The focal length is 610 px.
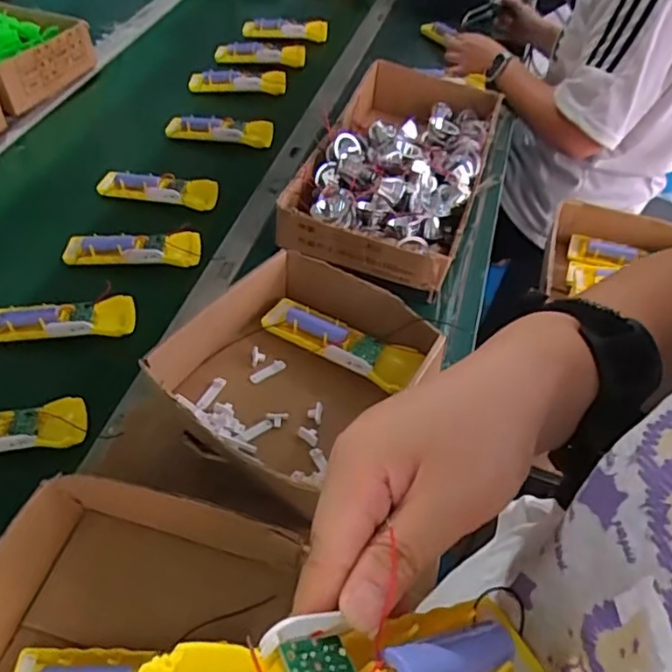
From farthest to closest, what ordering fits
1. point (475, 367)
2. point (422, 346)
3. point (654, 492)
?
point (422, 346), point (475, 367), point (654, 492)

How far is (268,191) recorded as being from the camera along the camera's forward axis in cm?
87.4

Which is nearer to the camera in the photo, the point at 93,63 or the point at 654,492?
the point at 654,492

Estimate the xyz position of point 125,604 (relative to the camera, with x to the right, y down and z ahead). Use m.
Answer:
(-0.167, 0.213, 0.487)

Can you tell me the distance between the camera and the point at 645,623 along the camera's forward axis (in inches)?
7.43

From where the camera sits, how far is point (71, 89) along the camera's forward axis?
3.494 feet

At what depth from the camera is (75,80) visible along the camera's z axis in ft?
3.516

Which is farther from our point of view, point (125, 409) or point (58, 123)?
point (58, 123)

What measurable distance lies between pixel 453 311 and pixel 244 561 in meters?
0.384

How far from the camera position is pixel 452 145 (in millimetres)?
849

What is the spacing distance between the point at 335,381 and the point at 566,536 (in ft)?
1.205

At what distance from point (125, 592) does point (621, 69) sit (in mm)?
929

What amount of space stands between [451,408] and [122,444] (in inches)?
17.59

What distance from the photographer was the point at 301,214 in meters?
0.706

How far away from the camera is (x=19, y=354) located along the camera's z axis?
0.703 m

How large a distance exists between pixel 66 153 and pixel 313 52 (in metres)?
0.512

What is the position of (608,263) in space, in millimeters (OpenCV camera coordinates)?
(384, -102, 864)

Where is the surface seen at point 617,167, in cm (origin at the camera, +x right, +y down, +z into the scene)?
(47.3, -28.3, 103.2)

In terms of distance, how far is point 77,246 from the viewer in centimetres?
76.6

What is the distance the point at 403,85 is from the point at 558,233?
355mm

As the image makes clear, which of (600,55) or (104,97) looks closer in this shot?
(600,55)

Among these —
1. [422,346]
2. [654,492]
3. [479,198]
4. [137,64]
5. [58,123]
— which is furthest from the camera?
[137,64]

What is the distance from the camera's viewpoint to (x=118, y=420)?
0.607m
